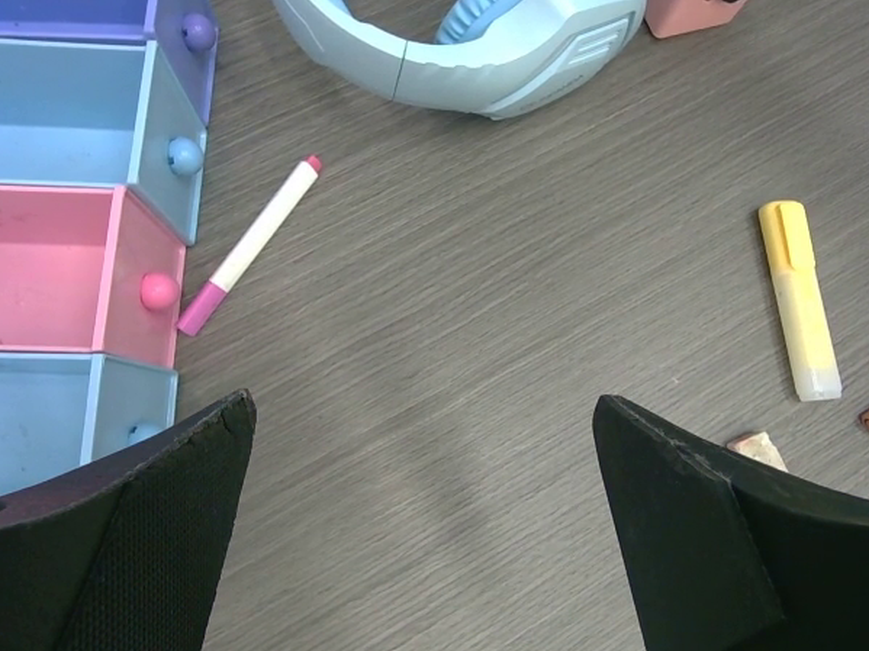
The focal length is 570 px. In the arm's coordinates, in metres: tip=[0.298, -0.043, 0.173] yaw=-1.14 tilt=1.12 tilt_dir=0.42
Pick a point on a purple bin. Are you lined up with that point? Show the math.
Purple bin: pixel (171, 15)
Where the gripper would land if it went straight down: (428, 441)
Gap right in the picture ≈ -0.130 m
Gap up in the picture ≈ 0.210 m
Picture right, in the arm's axes = (cos(yaw), sin(yaw)) = (cos(-1.14), sin(-1.14)) = (0.418, -0.909)
Picture up, in the arm's axes = (-sin(yaw), cos(yaw)) = (0.909, 0.418)
Move = gap right × picture right + gap up × picture up = -0.130 × (0.418, -0.909) + 0.210 × (0.909, 0.418) = (0.137, 0.206) m
Goal = tip + move = (0.298, -0.043) + (0.137, 0.206) = (0.435, 0.163) m
Length of the move = √(0.137² + 0.206²) = 0.247 m
Lined up (within 0.02 m)? 0.247 ≥ 0.02, so no
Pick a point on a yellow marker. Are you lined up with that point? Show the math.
Yellow marker: pixel (787, 239)
Where the gripper would land if it went straight down: (428, 441)
Gap right in the picture ≈ 0.205 m
Gap up in the picture ≈ 0.111 m
Picture right, in the arm's axes = (cos(yaw), sin(yaw)) = (cos(-1.14), sin(-1.14)) = (0.418, -0.909)
Picture up, in the arm's axes = (-sin(yaw), cos(yaw)) = (0.909, 0.418)
Move = gap right × picture right + gap up × picture up = 0.205 × (0.418, -0.909) + 0.111 × (0.909, 0.418) = (0.187, -0.140) m
Goal = tip + move = (0.298, -0.043) + (0.187, -0.140) = (0.485, -0.183) m
Length of the move = √(0.187² + (-0.140)²) = 0.234 m
Lined up (within 0.02 m)? 0.234 ≥ 0.02, so no
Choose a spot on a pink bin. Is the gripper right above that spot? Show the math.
Pink bin: pixel (79, 266)
Where the gripper would land if it went straight down: (428, 441)
Gap right in the picture ≈ -0.191 m
Gap up in the picture ≈ 0.094 m
Picture right, in the arm's axes = (cos(yaw), sin(yaw)) = (cos(-1.14), sin(-1.14)) = (0.418, -0.909)
Picture up, in the arm's axes = (-sin(yaw), cos(yaw)) = (0.909, 0.418)
Move = gap right × picture right + gap up × picture up = -0.191 × (0.418, -0.909) + 0.094 × (0.909, 0.418) = (0.006, 0.213) m
Goal = tip + move = (0.298, -0.043) + (0.006, 0.213) = (0.304, 0.170) m
Length of the move = √(0.006² + 0.213²) = 0.213 m
Lined up (within 0.02 m)? 0.213 ≥ 0.02, so no
